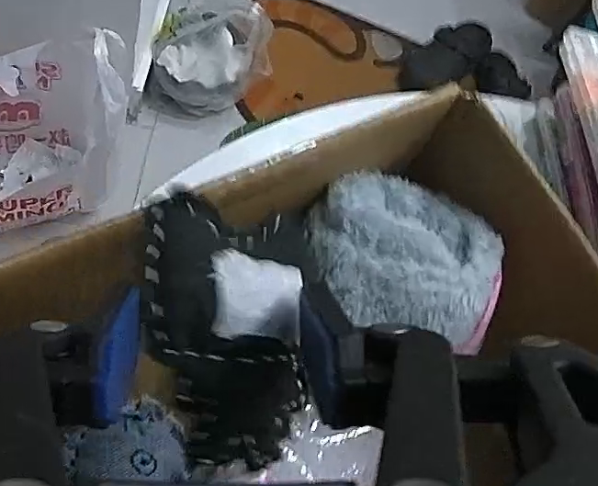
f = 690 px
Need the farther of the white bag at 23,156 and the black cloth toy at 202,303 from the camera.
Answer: The white bag
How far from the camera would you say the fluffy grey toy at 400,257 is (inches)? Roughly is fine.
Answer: 9 inches
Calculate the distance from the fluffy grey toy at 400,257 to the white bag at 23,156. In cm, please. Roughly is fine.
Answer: 76 centimetres
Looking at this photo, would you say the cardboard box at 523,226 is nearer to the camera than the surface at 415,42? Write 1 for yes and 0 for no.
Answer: 1
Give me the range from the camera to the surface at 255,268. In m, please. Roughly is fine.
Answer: 0.16 metres
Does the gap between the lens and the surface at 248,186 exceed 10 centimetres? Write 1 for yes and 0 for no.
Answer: 1
